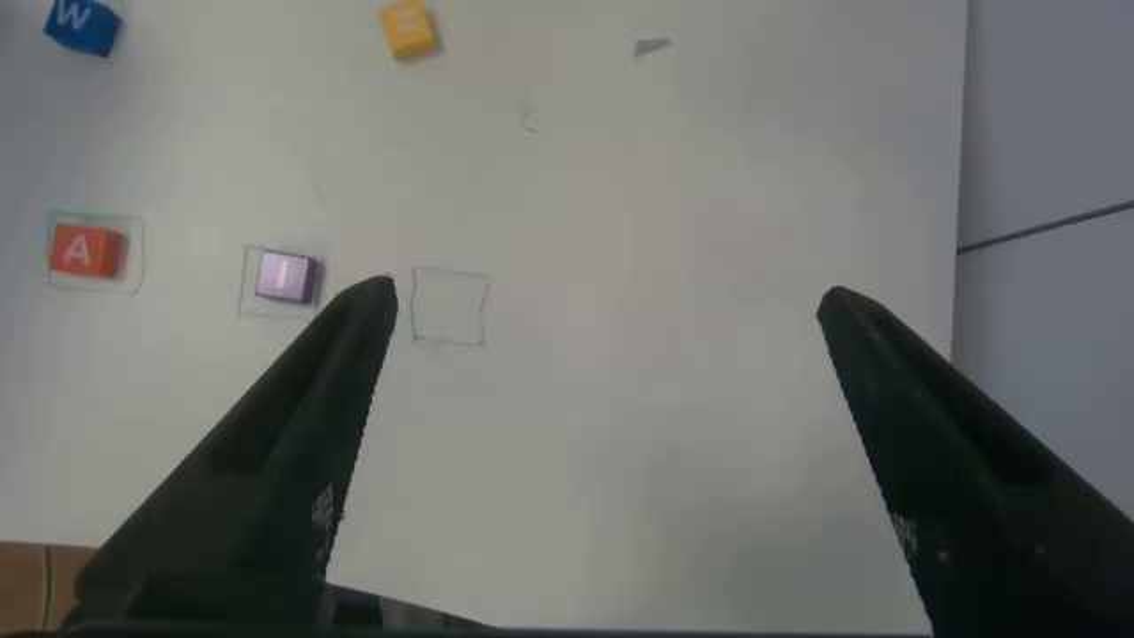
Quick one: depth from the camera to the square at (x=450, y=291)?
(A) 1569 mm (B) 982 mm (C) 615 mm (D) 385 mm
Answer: (D) 385 mm
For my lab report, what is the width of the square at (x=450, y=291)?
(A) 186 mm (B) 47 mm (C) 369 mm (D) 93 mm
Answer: (B) 47 mm
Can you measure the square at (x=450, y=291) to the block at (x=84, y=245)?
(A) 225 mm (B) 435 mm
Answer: (A) 225 mm
